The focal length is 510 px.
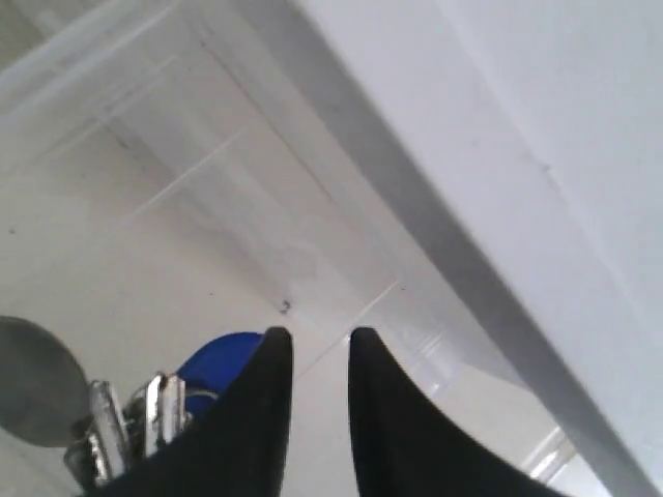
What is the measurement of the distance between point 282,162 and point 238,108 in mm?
40

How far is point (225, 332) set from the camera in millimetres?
299

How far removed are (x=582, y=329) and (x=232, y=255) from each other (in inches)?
8.93

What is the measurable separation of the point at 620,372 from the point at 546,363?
0.015m

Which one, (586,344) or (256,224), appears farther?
(256,224)

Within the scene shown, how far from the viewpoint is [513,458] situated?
39.8 cm

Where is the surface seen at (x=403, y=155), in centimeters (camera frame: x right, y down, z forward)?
(1.2, -1.1, 8.1)

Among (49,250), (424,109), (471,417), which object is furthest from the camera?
(471,417)

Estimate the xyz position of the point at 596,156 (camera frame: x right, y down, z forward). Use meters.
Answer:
(0.056, -0.015, 0.108)

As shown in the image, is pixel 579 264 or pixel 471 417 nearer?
pixel 579 264

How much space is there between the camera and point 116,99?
0.878ft

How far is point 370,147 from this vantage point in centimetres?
8.6

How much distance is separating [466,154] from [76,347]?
25.0 cm

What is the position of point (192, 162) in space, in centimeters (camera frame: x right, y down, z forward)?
(-7.7, -3.6, 28.6)

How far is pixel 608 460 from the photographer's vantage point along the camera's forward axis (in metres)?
0.114

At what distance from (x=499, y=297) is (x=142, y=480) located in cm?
6.5

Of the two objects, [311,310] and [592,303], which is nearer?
[592,303]

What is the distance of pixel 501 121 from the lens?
0.089 meters

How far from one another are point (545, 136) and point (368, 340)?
55 mm

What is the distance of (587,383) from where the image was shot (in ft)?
0.319

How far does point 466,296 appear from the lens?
0.338ft

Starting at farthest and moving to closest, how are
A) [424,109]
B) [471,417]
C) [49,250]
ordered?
[471,417]
[49,250]
[424,109]

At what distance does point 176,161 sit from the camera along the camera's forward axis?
0.282m
